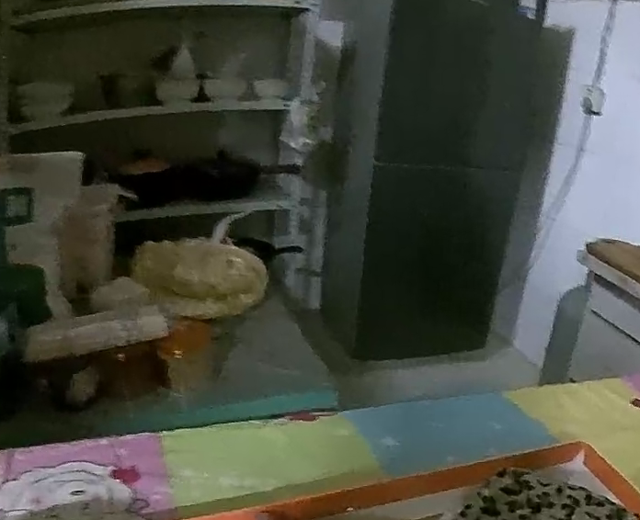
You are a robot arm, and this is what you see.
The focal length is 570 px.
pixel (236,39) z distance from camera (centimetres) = 196.3
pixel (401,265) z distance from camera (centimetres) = 196.5
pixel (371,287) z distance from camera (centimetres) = 195.7
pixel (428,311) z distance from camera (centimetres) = 208.7
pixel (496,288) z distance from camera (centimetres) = 217.4
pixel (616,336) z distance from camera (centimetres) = 105.2
